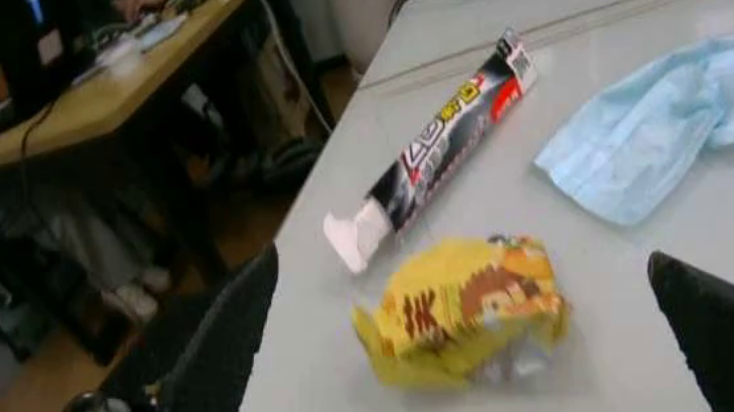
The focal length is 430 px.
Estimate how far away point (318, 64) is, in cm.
285.8
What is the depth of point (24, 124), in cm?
117.8
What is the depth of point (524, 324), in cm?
18.1
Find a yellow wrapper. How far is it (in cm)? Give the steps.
Location: (466, 297)
Opposite edges: (367, 349), (553, 273)
Size in pixels = sqrt((553 - 367)**2 + (349 - 273)**2) = 201 px
Real size ~ 9.6 cm
Depth = focal length * real size / size in pixels = 430 * 9.6 / 201 = 20.5 cm
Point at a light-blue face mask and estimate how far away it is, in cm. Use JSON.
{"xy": [716, 93], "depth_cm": 25.1}
